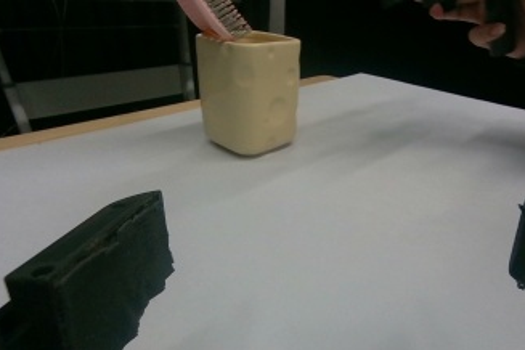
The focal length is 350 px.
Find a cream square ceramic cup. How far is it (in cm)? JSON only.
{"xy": [248, 66], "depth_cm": 31.4}
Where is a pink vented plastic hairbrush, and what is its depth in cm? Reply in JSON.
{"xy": [215, 16], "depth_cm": 30.6}
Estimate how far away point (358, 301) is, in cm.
20.5
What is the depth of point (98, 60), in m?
1.70
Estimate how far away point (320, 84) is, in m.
0.64
